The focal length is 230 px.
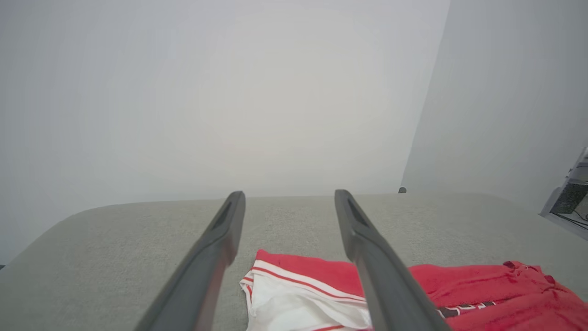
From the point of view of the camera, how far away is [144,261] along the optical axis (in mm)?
314

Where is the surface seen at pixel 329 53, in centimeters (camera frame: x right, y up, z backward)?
(9.7, 33.6, -61.2)

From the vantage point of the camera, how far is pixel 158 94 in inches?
22.86

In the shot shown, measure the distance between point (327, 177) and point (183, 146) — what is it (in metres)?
0.46

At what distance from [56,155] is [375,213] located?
0.86 metres

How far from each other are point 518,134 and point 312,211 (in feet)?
3.43

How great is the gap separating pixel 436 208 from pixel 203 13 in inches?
27.92

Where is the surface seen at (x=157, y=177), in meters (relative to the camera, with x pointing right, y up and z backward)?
(-0.412, -0.005, -0.670)

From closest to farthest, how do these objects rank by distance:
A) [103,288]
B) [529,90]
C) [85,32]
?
[103,288]
[85,32]
[529,90]

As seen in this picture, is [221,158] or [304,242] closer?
[304,242]

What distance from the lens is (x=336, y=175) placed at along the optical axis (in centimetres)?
77.7

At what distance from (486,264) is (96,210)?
73.5 cm

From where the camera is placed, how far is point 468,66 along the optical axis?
74.3 centimetres

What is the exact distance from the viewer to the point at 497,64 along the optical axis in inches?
29.93

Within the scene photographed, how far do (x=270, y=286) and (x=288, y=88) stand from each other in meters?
0.52

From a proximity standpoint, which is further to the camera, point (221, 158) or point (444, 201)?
point (221, 158)

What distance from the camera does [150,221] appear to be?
16.09 inches

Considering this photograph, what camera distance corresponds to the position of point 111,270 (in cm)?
29.8

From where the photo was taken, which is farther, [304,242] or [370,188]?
[370,188]

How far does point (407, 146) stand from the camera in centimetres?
77.9

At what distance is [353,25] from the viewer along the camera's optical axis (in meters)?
0.59

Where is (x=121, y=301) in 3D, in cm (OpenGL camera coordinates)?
(-20.6, -15.1, -25.7)

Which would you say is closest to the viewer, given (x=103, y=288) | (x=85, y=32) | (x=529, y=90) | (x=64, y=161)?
(x=103, y=288)
